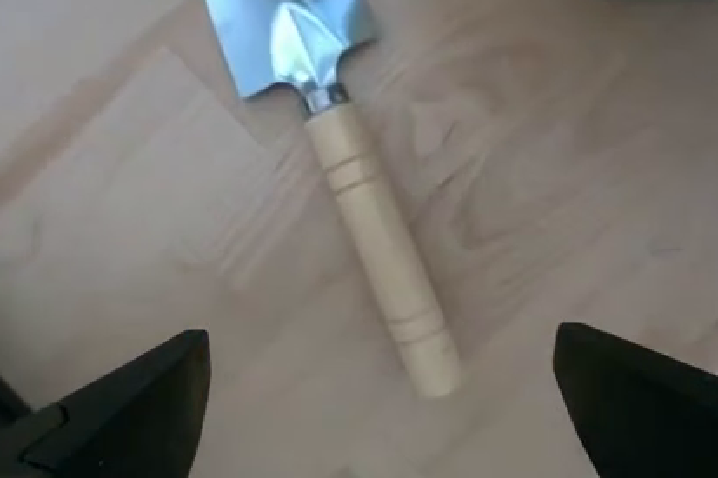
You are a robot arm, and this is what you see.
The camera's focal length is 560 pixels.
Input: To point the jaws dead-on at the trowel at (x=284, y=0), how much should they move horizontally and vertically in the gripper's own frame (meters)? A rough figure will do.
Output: left: 0.02 m; up: 0.07 m
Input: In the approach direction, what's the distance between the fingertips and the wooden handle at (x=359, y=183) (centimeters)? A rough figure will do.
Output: about 7 cm
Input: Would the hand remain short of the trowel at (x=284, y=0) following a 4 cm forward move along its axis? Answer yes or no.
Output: yes
